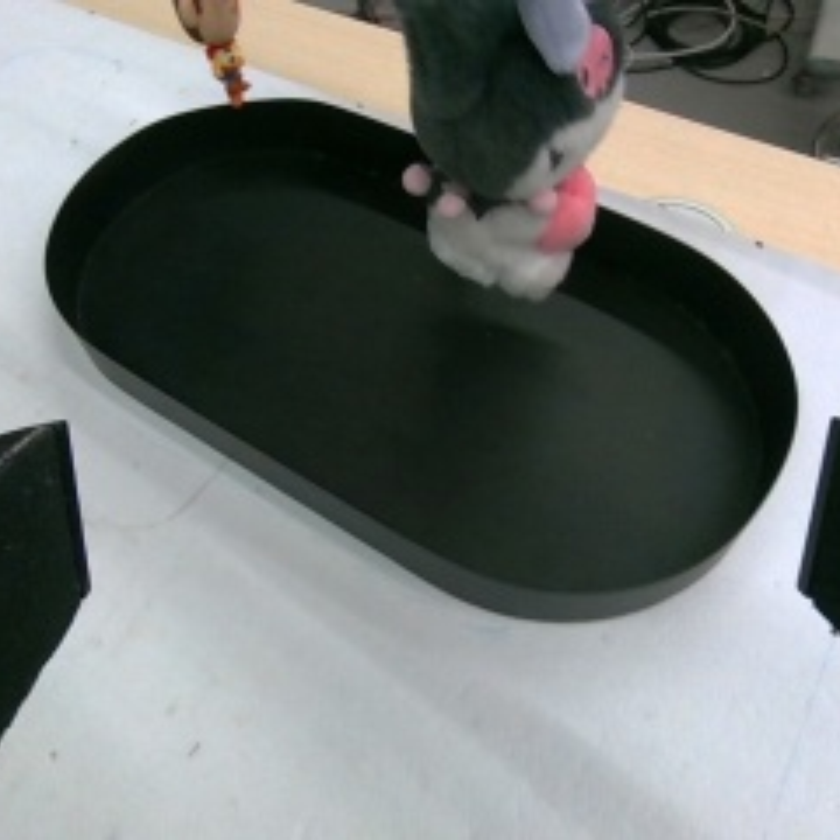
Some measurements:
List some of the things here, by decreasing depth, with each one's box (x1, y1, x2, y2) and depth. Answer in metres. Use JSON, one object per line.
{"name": "black oval tray", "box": [46, 102, 794, 620], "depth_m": 0.327}
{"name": "gray plush toy", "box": [396, 0, 626, 301], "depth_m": 0.209}

